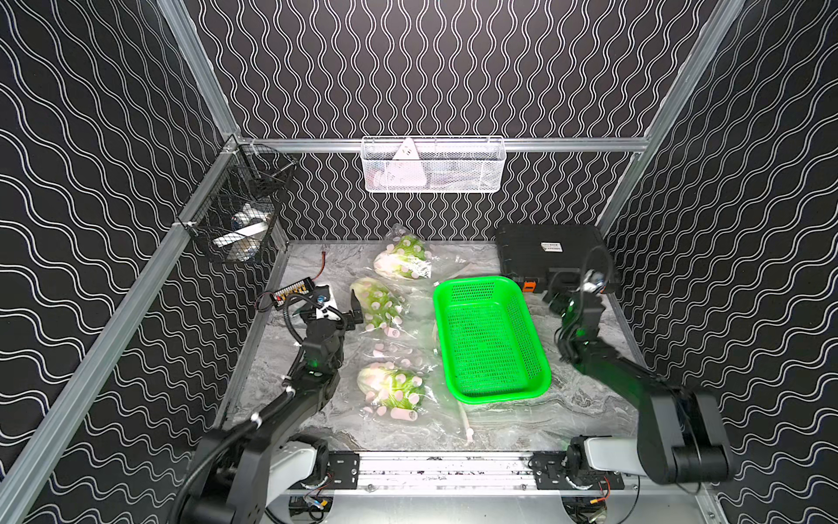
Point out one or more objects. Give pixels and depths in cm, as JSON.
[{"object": "aluminium base rail", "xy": [506, 469], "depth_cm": 76.8}]
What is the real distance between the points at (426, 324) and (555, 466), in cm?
49.2
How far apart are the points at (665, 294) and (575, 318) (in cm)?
37.8
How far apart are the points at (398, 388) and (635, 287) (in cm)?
80.1
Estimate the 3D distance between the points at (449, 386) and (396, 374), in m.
0.14
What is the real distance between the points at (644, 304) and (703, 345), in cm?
23.3
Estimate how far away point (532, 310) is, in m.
1.04
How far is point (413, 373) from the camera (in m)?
0.82
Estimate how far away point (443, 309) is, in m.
1.02
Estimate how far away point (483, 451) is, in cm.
79.2
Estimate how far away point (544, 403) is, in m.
0.86
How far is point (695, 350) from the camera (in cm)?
78.2
